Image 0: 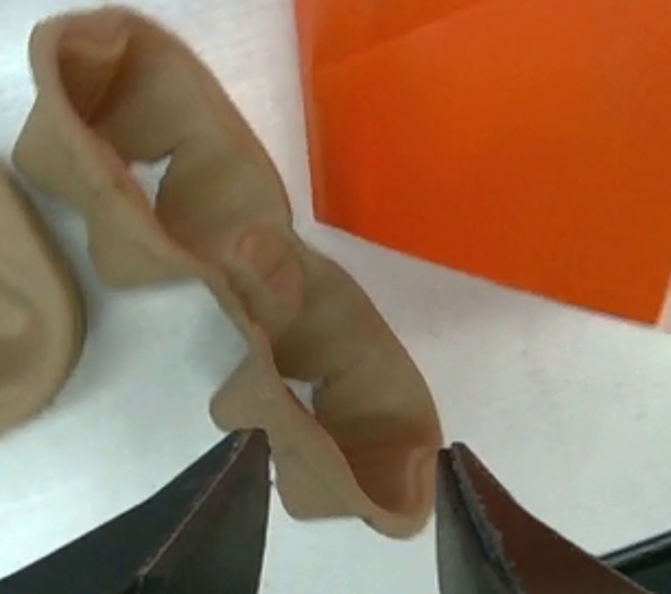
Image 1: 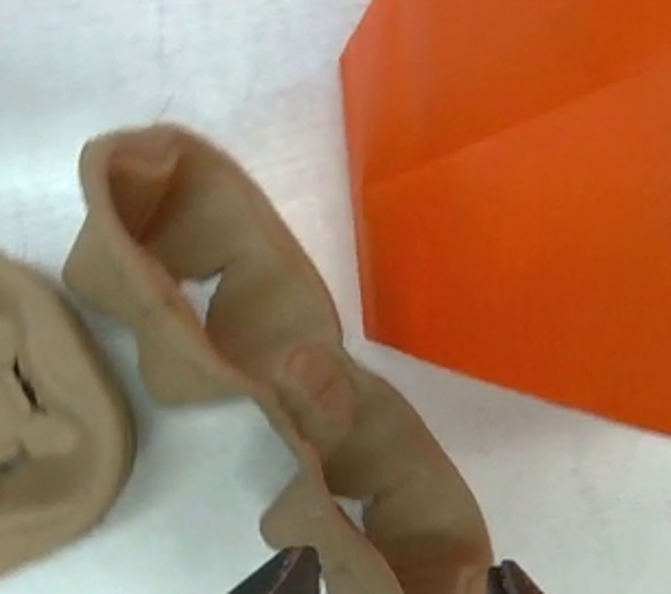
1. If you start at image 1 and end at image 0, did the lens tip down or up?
Down.
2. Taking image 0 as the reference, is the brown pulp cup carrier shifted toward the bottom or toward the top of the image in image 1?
Toward the bottom.
